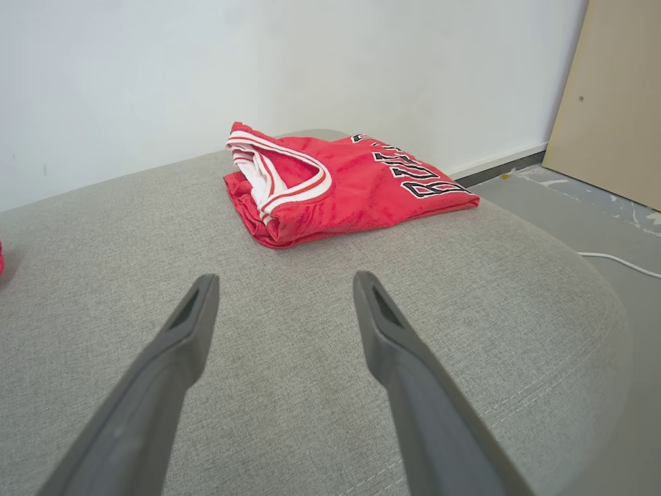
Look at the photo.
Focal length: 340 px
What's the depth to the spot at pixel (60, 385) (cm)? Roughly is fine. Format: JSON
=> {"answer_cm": 18}
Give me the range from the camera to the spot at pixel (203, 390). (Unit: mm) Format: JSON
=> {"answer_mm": 184}
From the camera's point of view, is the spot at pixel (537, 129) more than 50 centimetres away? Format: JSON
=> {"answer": true}
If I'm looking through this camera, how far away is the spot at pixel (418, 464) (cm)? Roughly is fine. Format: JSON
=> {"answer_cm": 6}
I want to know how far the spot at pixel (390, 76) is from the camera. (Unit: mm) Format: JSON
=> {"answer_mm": 771}
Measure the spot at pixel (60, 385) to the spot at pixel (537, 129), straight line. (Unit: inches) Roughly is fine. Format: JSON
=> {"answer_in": 49}
